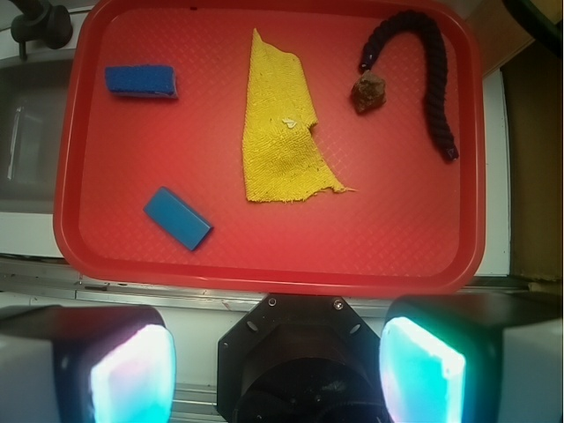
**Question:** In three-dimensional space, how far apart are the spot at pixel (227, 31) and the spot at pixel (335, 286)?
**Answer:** The distance from the spot at pixel (227, 31) to the spot at pixel (335, 286) is 27.7 cm.

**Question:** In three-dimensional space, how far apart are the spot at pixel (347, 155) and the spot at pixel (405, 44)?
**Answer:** The distance from the spot at pixel (347, 155) to the spot at pixel (405, 44) is 13.5 cm.

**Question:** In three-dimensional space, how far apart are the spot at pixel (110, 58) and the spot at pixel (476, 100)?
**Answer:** The distance from the spot at pixel (110, 58) to the spot at pixel (476, 100) is 37.7 cm.

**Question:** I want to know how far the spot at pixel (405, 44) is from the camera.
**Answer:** In this image, the depth of the spot at pixel (405, 44) is roughly 28.8 cm.

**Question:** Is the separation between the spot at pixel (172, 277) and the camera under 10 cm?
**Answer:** no

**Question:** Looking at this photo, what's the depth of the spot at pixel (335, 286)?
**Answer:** Judging by eye, the spot at pixel (335, 286) is 26.1 cm from the camera.

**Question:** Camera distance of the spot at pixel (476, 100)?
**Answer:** The range from the camera to the spot at pixel (476, 100) is 27.0 cm.

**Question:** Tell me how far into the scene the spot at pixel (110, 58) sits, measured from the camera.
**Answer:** The spot at pixel (110, 58) sits 29.5 cm from the camera.

